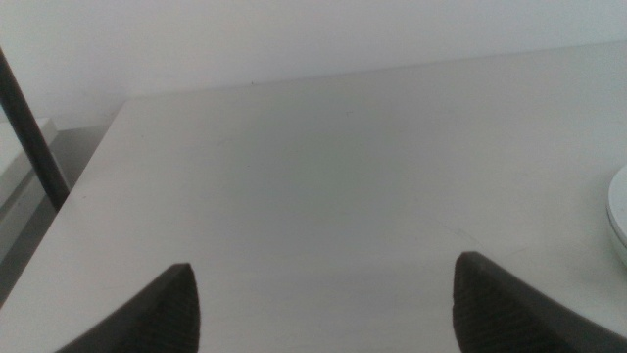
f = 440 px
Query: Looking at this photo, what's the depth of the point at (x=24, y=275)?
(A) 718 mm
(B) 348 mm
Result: B
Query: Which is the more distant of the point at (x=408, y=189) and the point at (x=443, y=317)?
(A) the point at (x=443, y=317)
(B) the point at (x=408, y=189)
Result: B
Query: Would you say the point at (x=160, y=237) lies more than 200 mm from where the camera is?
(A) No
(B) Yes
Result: B
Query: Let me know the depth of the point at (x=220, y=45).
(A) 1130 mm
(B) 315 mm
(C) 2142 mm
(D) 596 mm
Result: D
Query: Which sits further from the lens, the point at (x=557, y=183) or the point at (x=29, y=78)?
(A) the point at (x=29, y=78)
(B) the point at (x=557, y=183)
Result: A
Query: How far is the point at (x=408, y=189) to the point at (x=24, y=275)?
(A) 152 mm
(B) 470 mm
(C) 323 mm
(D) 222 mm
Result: C
